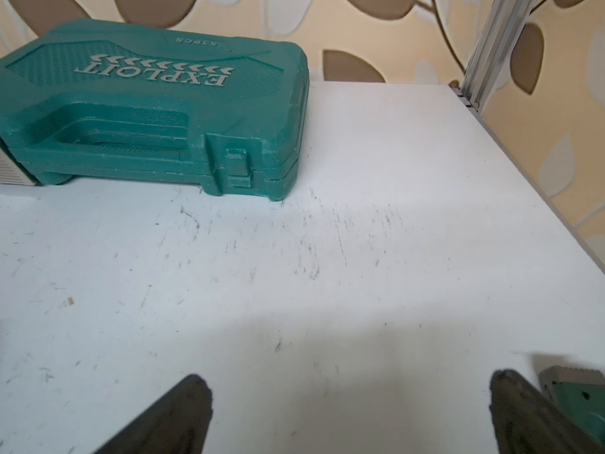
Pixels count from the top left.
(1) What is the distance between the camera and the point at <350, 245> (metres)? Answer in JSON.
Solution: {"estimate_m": 0.222}
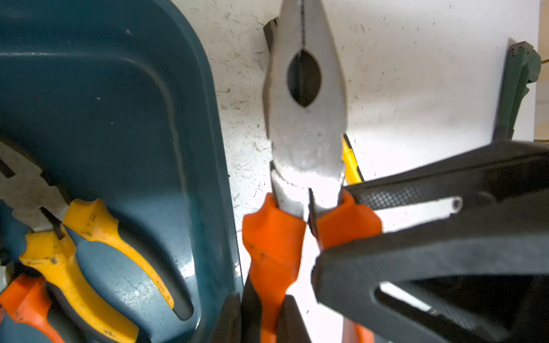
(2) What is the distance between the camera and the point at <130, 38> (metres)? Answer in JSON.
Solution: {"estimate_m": 0.138}
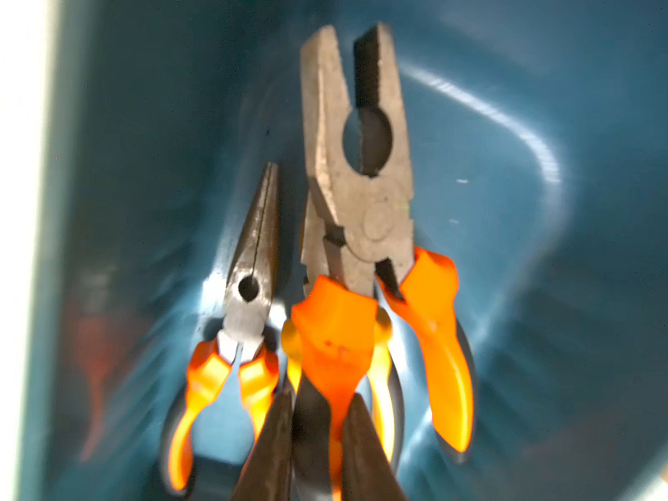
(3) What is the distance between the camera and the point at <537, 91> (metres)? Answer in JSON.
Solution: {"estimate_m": 0.098}
